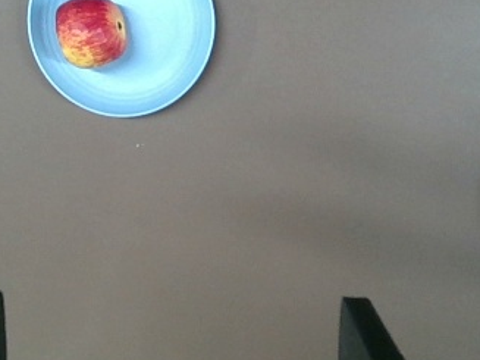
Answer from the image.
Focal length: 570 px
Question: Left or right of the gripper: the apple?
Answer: Left.

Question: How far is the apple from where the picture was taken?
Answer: 551 mm.

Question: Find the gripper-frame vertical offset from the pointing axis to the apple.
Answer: 118 mm up.

